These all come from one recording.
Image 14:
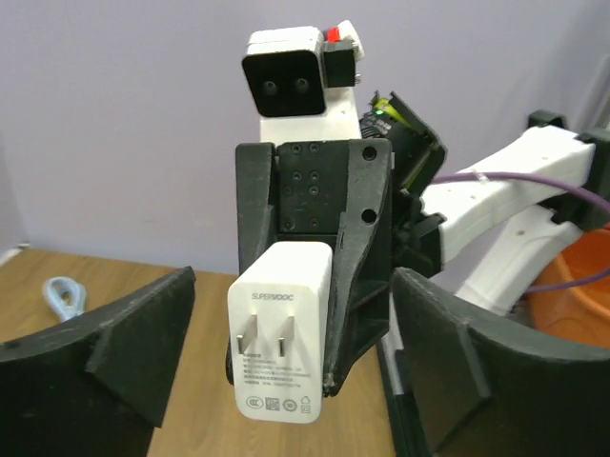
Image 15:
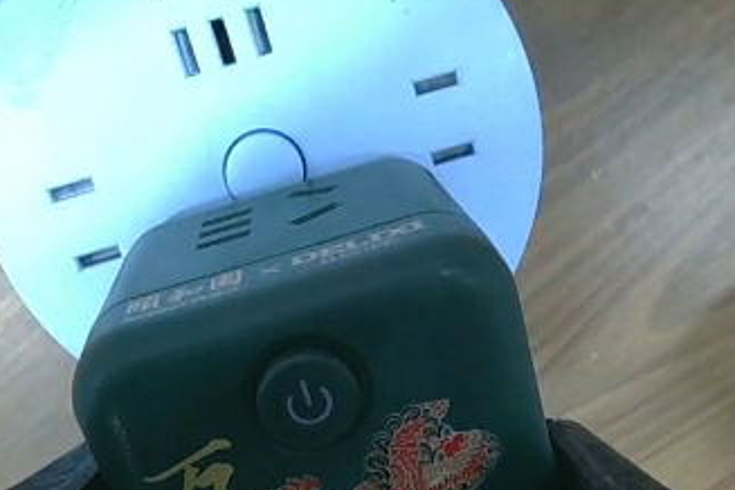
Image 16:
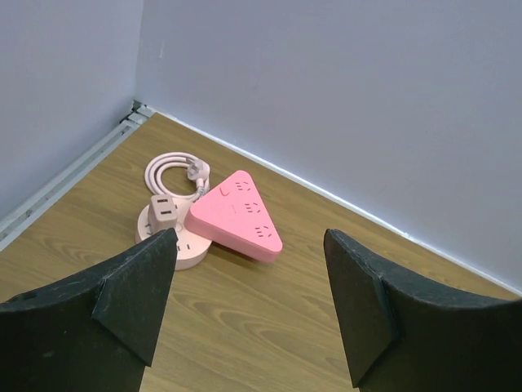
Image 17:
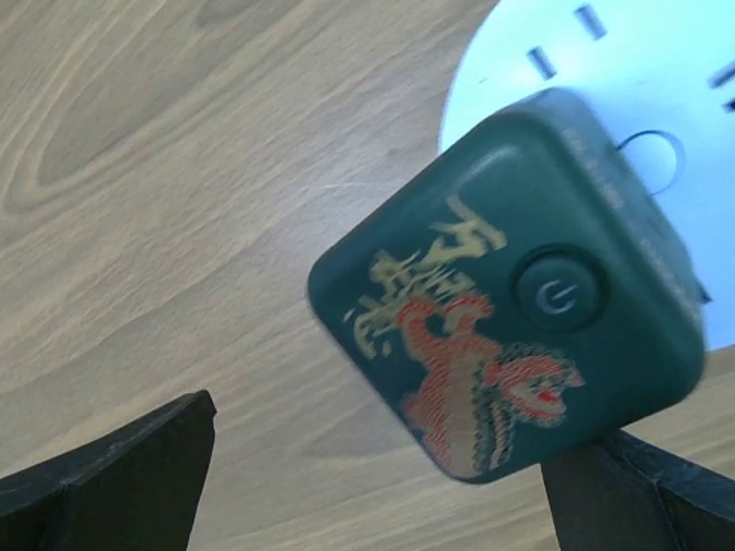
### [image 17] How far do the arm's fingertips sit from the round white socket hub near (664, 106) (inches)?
3.7 in

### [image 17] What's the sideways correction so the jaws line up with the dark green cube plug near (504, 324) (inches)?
right: 0.9 in

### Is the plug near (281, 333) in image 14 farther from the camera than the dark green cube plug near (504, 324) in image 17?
yep

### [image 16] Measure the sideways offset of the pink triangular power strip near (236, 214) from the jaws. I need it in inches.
left: 1.2 in

